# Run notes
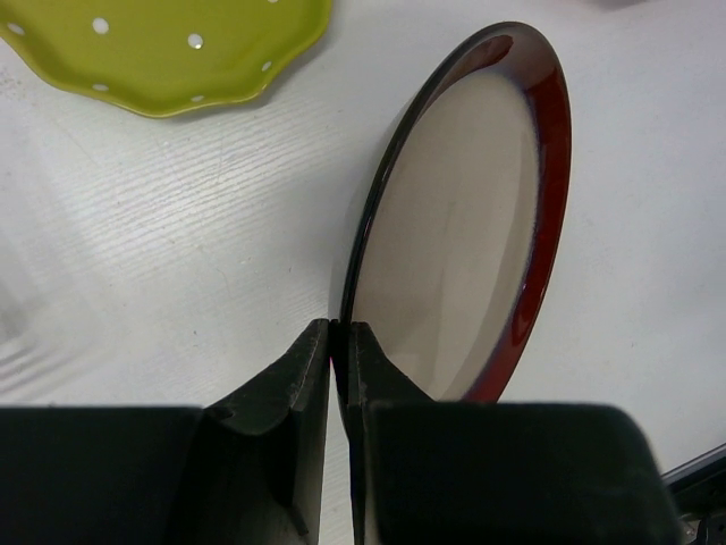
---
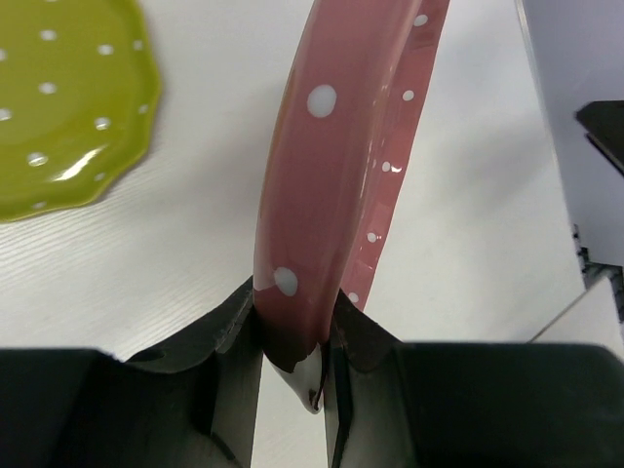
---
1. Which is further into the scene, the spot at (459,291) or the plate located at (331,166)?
The spot at (459,291)
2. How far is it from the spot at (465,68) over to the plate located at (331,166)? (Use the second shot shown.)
39.4 cm
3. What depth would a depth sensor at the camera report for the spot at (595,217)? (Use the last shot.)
53.7 cm
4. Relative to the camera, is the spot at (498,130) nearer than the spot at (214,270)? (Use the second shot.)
No
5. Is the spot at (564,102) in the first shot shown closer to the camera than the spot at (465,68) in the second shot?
Yes
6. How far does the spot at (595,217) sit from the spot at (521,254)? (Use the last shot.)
16.7 cm
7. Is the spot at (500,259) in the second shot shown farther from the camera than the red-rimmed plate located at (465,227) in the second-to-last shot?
Yes
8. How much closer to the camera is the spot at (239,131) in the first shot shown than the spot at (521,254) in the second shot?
21.2 cm
